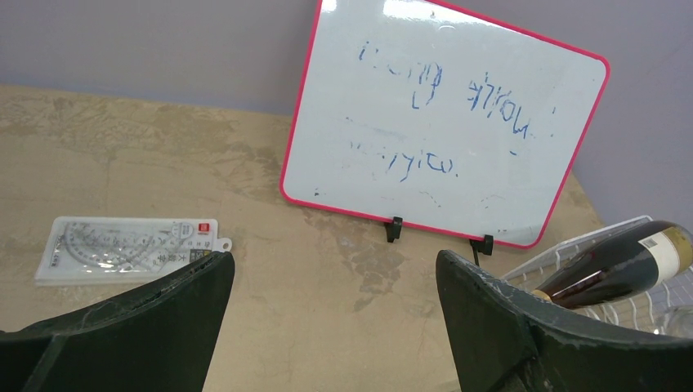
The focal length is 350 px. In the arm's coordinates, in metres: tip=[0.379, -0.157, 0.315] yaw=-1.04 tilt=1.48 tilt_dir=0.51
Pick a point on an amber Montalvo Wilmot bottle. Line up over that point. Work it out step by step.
Amber Montalvo Wilmot bottle: pixel (643, 255)
Spot straight below the gripper: (256, 381)
Offset right in the image ≈ 0.413 m
Offset up in the image ≈ 0.129 m
Image right, in the arm's axes = (cos(yaw), sin(yaw)) = (cos(-1.04), sin(-1.04)) = (0.506, -0.862)
Image up, in the arm's axes = (-sin(yaw), cos(yaw)) = (0.862, 0.506)
Move = offset right · image right + offset up · image up = 0.413 · (0.506, -0.862) + 0.129 · (0.862, 0.506) = (0.320, -0.291) m
New position = tip + move = (0.379, -0.157) + (0.320, -0.291) = (0.699, -0.448) m
Distance to move = √(0.320² + (-0.291)²) = 0.433 m
Lined up already (within 0.02 m)? 0.433 ≥ 0.02, so no
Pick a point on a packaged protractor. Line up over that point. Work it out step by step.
Packaged protractor: pixel (102, 249)
Spot straight below the gripper: (256, 381)
Offset right in the image ≈ -0.194 m
Offset up in the image ≈ 0.122 m
Image right, in the arm's axes = (cos(yaw), sin(yaw)) = (cos(-1.04), sin(-1.04)) = (0.506, -0.862)
Image up, in the arm's axes = (-sin(yaw), cos(yaw)) = (0.862, 0.506)
Move = offset right · image right + offset up · image up = -0.194 · (0.506, -0.862) + 0.122 · (0.862, 0.506) = (0.007, 0.229) m
New position = tip + move = (0.379, -0.157) + (0.007, 0.229) = (0.386, 0.072) m
Distance to move = √(0.007² + 0.229²) = 0.229 m
Lined up already (within 0.02 m)? 0.229 ≥ 0.02, so no
